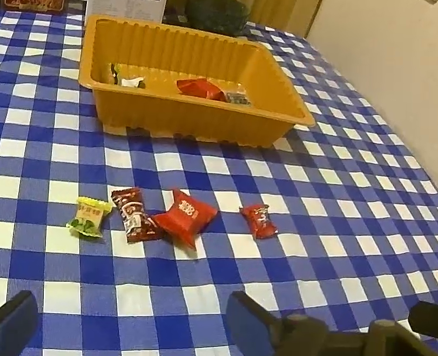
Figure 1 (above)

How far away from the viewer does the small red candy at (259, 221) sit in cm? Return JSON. {"result_cm": 38.2}
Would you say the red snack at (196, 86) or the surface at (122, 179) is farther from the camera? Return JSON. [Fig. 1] {"result": "red snack at (196, 86)"}
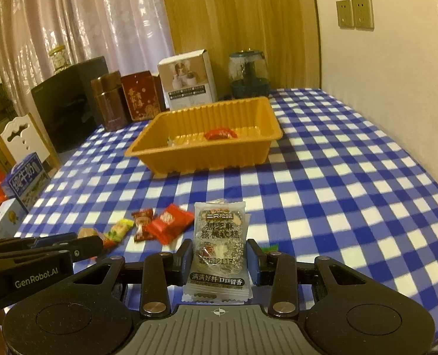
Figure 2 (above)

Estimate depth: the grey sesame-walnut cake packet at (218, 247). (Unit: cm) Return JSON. {"result_cm": 13.3}
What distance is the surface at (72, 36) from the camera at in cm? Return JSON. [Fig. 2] {"result_cm": 112.4}
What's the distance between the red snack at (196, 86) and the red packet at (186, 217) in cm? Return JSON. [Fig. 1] {"result_cm": 23.0}
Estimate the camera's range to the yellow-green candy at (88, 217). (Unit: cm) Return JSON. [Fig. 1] {"result_cm": 31.9}
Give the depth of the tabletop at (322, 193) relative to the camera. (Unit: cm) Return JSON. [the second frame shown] {"result_cm": 29.8}
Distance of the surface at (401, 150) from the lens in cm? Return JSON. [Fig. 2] {"result_cm": 34.5}
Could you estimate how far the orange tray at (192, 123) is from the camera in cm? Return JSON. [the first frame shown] {"result_cm": 45.2}
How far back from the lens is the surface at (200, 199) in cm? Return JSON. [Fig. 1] {"result_cm": 39.9}
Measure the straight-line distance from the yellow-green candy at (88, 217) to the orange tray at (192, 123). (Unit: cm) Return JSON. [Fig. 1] {"result_cm": 18.1}
